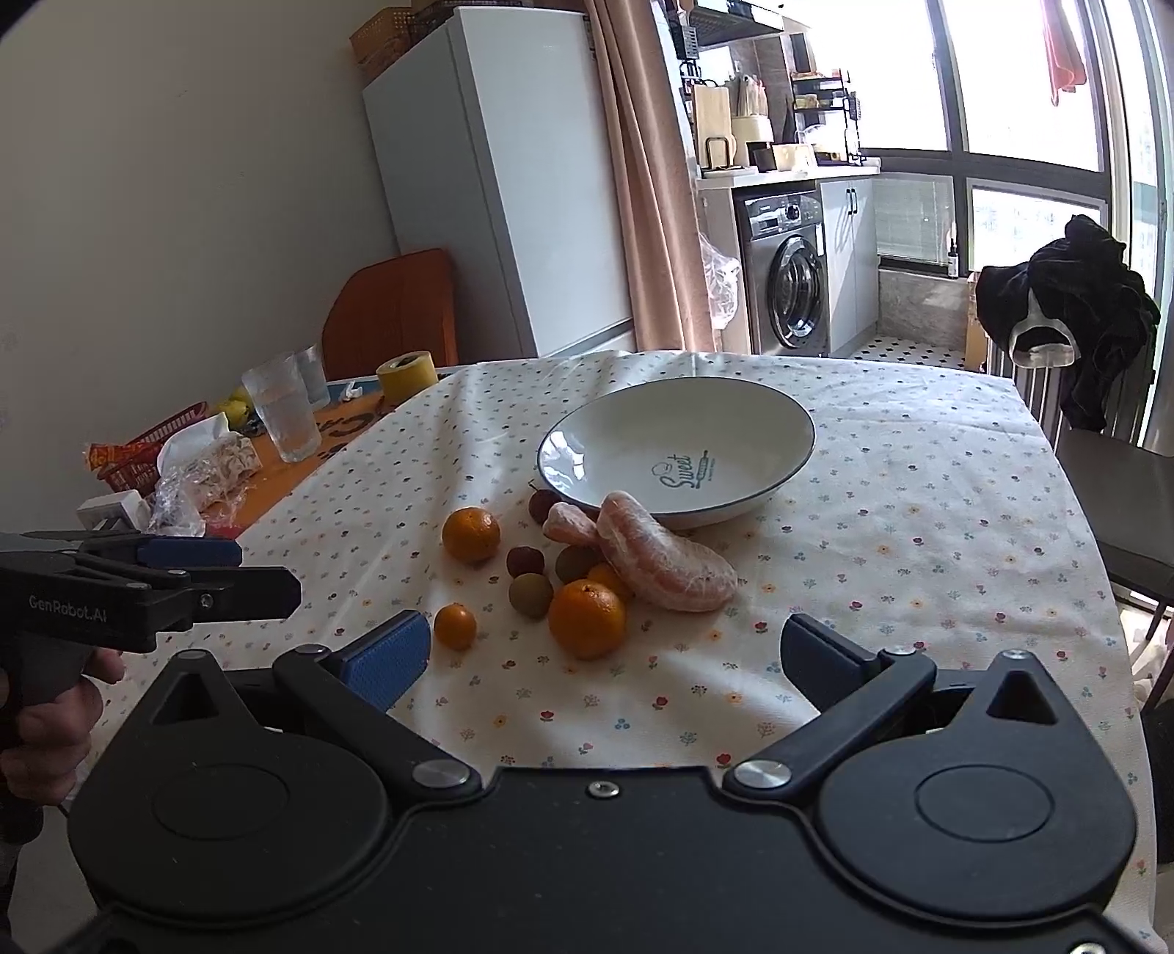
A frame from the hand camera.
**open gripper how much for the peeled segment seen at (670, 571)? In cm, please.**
4.1

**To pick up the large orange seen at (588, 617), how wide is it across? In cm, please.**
4.3

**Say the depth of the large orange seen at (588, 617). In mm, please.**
277

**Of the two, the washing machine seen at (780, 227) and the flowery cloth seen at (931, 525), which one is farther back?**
washing machine

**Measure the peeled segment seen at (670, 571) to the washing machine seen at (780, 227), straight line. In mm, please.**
1808

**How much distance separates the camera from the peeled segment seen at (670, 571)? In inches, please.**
11.6

